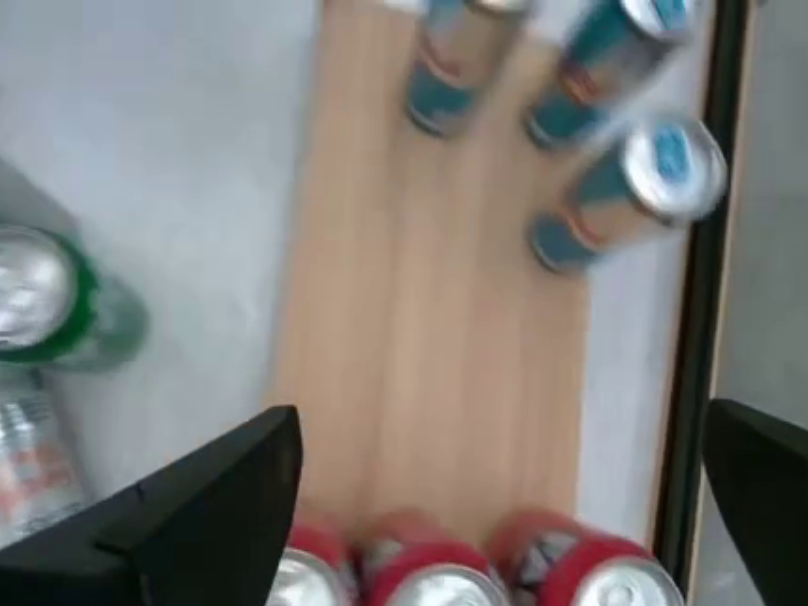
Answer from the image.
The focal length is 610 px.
To pass between the red soda can at (434, 599) and the green can at (44, 311) without going around either, which side of the green can at (44, 311) should the fingers skim past, left or right? -> Right
If I poke the right side of the green can at (44, 311), as seen in the image, does it move closer to the red soda can at (434, 599)? -> No
